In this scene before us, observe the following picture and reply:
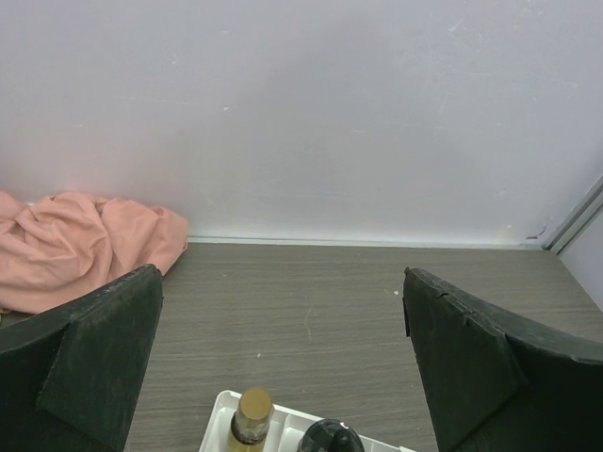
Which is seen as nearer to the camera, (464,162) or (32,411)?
(32,411)

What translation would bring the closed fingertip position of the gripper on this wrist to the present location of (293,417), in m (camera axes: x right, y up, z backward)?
(-0.002, -0.202, -0.317)

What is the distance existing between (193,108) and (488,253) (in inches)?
24.21

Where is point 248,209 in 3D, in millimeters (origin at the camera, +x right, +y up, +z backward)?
(-90, 28, -684)

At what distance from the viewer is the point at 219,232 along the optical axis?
708 millimetres

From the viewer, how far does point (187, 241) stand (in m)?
0.63

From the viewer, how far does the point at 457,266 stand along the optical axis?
0.76 meters

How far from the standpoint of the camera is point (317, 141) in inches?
24.24

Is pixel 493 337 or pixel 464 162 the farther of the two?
pixel 464 162

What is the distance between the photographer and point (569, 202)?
803mm

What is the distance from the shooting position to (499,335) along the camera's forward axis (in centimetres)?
8.5

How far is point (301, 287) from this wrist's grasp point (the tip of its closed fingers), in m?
0.51

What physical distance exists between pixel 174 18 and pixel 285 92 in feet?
0.54

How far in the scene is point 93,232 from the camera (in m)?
0.53

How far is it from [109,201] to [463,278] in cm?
60.6

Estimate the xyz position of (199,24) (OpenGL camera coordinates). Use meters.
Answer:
(-0.121, 0.238, -0.477)

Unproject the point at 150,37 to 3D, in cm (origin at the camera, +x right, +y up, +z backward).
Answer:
(-18.0, 22.5, -47.8)

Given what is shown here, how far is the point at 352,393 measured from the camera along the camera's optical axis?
54.0 cm

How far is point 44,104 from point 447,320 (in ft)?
1.88

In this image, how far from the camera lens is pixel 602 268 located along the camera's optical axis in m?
0.78

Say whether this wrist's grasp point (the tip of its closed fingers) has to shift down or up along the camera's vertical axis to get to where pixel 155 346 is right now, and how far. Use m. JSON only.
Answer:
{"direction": "down", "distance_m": 0.141}

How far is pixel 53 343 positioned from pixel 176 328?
19.89 inches

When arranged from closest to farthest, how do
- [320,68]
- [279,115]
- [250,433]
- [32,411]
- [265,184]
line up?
[32,411] < [250,433] < [320,68] < [279,115] < [265,184]

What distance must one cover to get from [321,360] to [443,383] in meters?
0.47

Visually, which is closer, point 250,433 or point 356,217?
point 250,433

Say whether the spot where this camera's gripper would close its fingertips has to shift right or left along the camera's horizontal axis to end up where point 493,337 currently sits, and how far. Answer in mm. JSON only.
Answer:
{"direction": "right", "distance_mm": 47}

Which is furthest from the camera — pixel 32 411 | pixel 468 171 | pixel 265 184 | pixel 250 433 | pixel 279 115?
pixel 468 171
